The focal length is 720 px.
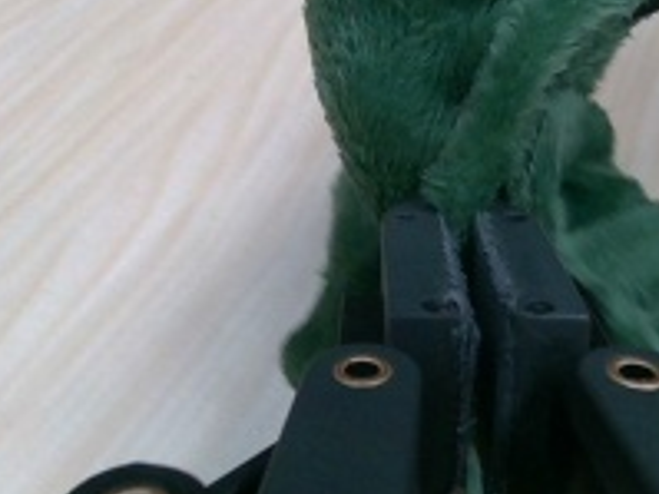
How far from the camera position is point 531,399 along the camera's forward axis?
0.252 ft

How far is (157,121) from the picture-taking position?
29.9cm

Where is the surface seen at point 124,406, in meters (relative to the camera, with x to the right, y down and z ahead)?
(-0.060, 0.047, 0.222)

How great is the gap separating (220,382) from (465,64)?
14.3cm

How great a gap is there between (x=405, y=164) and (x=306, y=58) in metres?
0.217

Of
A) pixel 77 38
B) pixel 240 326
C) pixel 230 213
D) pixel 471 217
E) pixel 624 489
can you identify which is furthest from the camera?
pixel 77 38

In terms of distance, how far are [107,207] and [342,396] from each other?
222 millimetres

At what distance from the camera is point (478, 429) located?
8.4 cm

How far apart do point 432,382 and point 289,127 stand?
0.224 meters

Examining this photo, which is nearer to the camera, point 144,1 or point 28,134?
point 28,134

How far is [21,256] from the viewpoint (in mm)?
260

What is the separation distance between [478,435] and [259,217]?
186 millimetres

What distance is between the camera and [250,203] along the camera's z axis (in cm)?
26.7

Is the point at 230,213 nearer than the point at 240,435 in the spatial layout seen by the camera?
No

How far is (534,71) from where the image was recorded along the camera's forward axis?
0.096 meters

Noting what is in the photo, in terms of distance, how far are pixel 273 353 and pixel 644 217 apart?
120mm

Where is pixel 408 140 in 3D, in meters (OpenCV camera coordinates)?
(0.013, -0.017, 0.113)

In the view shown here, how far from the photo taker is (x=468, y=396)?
0.081 metres

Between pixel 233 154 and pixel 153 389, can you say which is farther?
pixel 233 154

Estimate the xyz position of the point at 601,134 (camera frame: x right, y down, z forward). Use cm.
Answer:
(6.1, -2.5, 15.7)

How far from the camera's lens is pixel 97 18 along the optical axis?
34.8 centimetres

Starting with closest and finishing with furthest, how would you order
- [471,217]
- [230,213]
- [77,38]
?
[471,217] → [230,213] → [77,38]

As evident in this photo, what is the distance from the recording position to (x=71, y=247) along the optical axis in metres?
0.261
